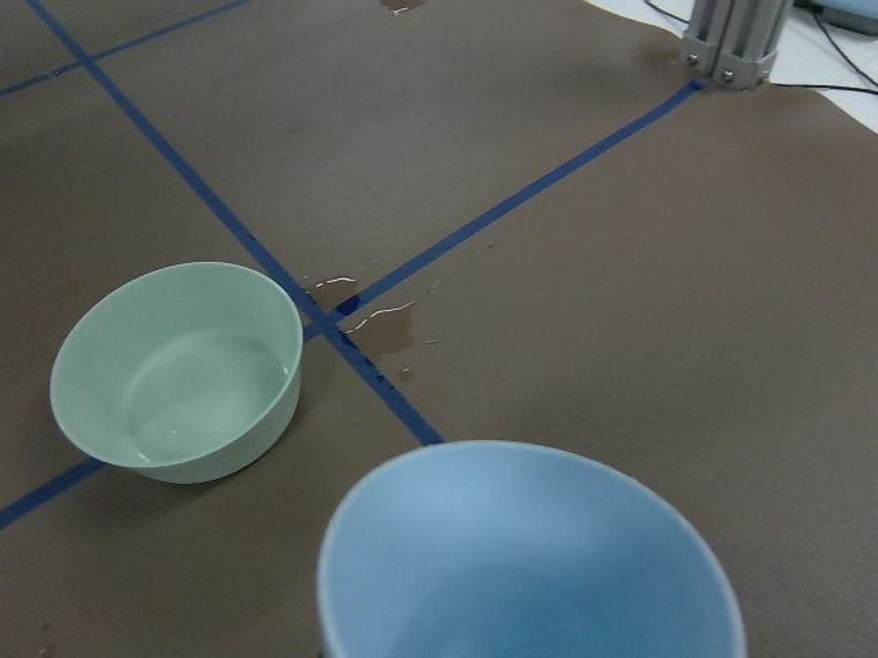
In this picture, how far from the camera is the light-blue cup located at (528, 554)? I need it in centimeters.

It's 20.6 centimeters away.

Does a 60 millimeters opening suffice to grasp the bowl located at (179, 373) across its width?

no

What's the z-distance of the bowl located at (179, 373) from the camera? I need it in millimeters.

Roughly 350 millimeters from the viewpoint.

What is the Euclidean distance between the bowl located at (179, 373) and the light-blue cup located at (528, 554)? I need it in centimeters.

It's about 23.1 centimeters.

